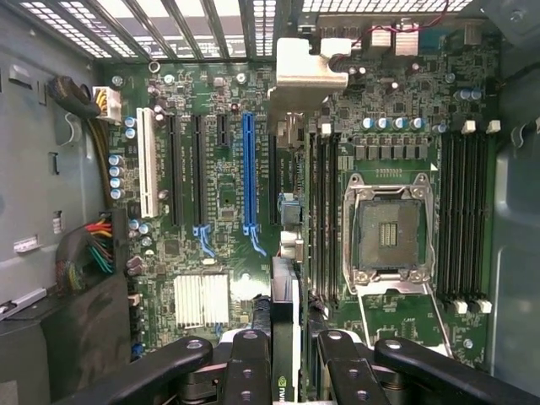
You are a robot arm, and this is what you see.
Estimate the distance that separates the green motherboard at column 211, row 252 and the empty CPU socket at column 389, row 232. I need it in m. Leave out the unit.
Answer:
0.149
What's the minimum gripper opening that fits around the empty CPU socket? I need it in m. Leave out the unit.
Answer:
0.054
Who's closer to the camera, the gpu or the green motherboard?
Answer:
gpu
